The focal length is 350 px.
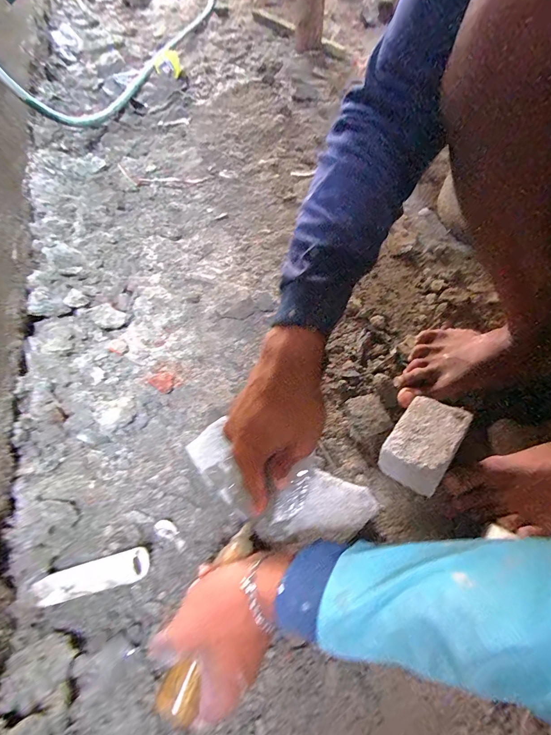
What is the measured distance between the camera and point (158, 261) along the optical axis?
66.7 centimetres

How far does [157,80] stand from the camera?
1.022 metres

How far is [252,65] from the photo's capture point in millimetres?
1124

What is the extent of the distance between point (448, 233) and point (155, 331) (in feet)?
1.891

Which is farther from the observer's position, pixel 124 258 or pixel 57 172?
pixel 57 172

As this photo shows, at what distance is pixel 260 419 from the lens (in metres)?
0.291

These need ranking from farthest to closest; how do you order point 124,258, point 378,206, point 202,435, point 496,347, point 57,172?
1. point 57,172
2. point 124,258
3. point 496,347
4. point 202,435
5. point 378,206

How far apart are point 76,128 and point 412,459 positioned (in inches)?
41.04

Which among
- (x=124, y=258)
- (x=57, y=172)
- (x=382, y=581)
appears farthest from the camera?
(x=57, y=172)

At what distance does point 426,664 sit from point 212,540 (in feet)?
0.979

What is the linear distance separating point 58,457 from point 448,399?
1.775 feet

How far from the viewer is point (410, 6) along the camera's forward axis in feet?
0.860

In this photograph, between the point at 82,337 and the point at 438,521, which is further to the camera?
the point at 82,337

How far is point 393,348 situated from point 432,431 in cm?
17.9

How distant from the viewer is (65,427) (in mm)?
495

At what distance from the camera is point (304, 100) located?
95.5 centimetres

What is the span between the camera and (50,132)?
846mm

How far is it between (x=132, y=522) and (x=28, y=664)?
15.3cm

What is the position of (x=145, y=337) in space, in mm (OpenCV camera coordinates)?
(-213, -48, 578)

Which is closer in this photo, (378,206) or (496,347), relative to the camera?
(378,206)

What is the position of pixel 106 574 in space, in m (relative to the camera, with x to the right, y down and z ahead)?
(-0.185, 0.227, 0.380)

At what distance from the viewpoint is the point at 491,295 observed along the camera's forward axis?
0.580m

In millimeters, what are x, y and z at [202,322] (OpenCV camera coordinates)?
(-121, -74, 585)
